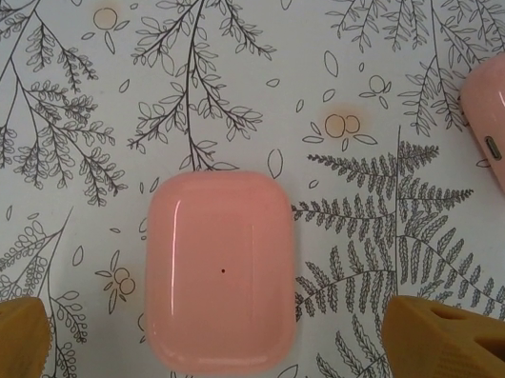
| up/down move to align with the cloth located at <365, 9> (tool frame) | up: 6.7 cm |
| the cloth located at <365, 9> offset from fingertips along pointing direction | 9.4 cm |
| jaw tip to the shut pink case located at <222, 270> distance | 1.6 cm |
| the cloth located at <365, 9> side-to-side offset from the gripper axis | right: 6.0 cm |
